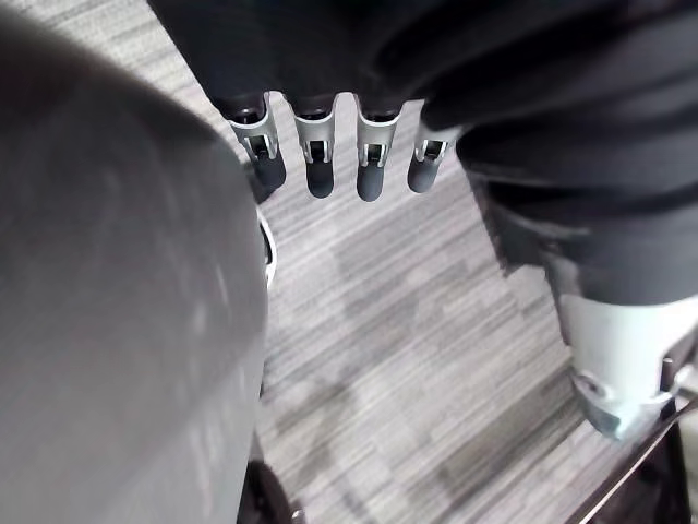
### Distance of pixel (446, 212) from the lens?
28.7 inches.

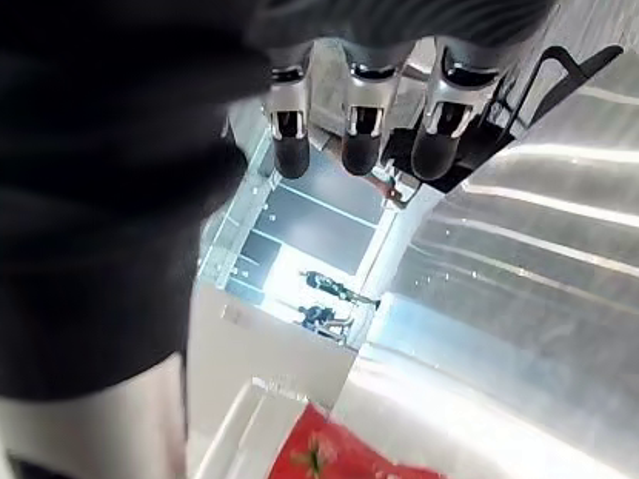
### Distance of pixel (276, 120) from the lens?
6.9 inches.

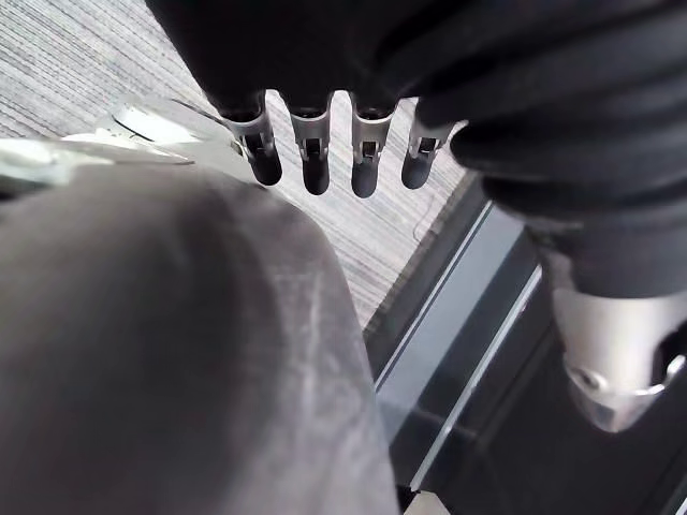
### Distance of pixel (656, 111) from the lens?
1.9 inches.

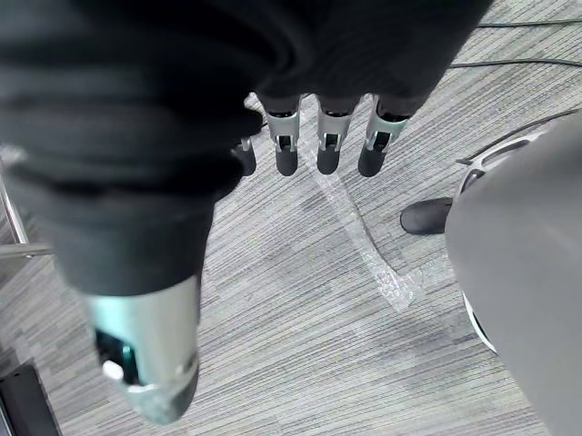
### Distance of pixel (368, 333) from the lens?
23.6 inches.

